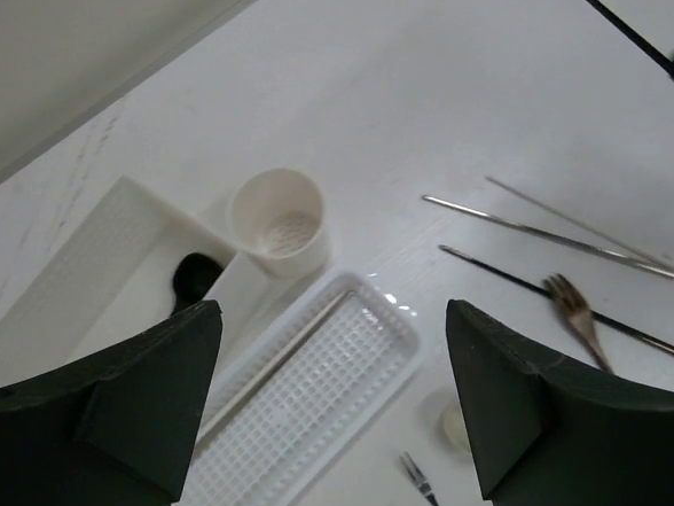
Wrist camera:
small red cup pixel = No small red cup in this image.
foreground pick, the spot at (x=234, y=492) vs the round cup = spot at (x=234, y=492)
